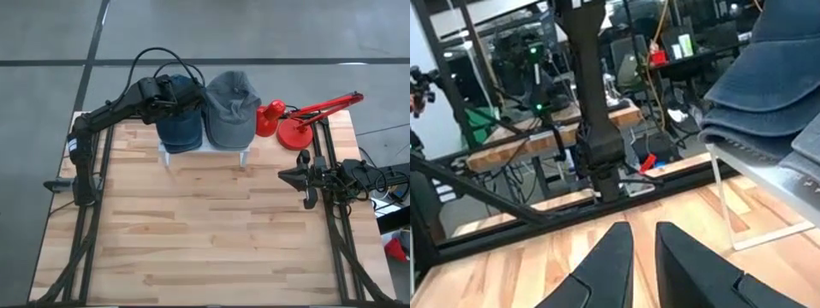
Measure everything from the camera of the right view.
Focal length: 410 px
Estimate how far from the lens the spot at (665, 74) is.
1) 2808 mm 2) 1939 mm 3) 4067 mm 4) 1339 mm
3
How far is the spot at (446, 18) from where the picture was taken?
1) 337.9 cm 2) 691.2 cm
1
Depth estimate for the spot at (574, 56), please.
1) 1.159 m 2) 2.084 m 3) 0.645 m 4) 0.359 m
3
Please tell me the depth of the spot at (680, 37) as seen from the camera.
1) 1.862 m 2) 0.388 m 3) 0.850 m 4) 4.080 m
4
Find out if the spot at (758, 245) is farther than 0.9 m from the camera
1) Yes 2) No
2
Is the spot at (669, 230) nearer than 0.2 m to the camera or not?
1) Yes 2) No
1
